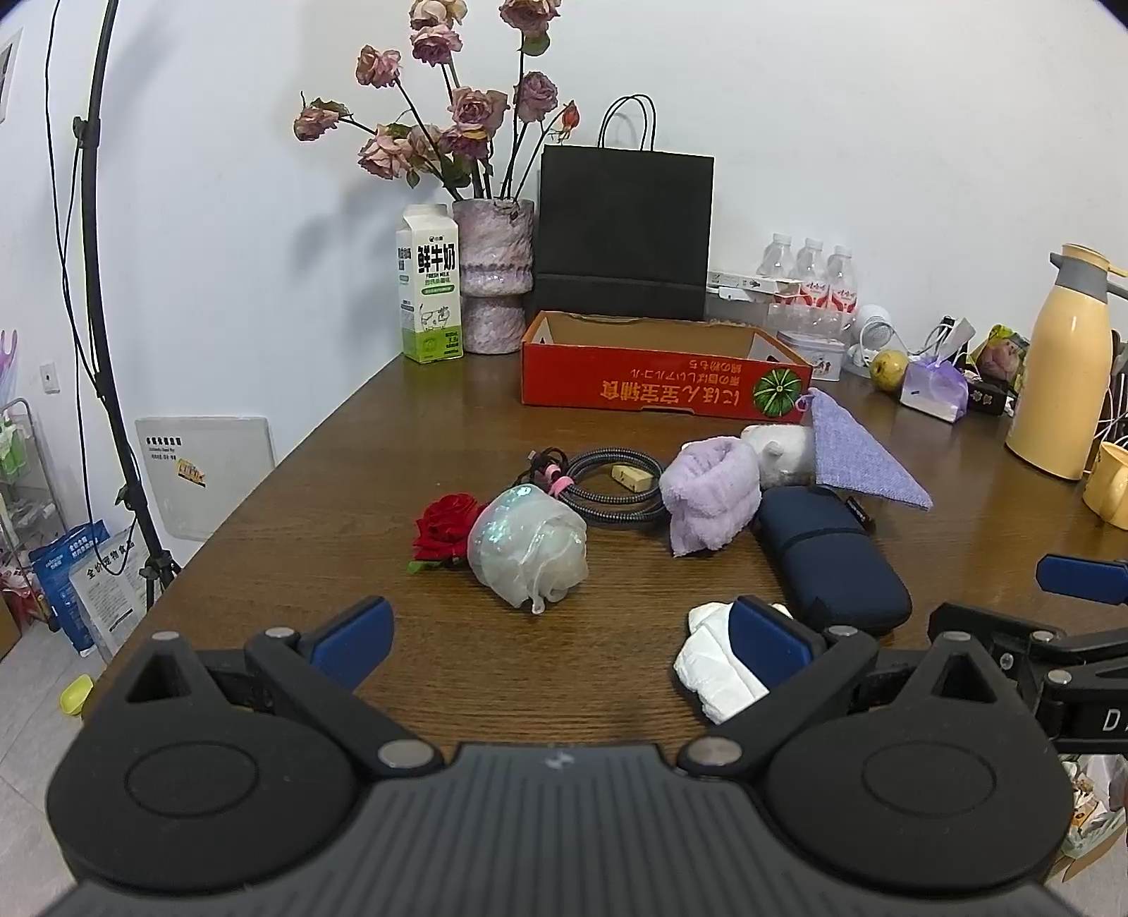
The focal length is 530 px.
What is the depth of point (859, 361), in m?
0.82
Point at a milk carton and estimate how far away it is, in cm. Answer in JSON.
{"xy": [428, 300], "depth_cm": 70.1}
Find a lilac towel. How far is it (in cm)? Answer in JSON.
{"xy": [710, 488], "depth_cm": 30.7}
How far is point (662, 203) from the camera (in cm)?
67.7
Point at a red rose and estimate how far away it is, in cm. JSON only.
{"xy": [448, 520], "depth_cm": 30.6}
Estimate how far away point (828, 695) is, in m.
0.07
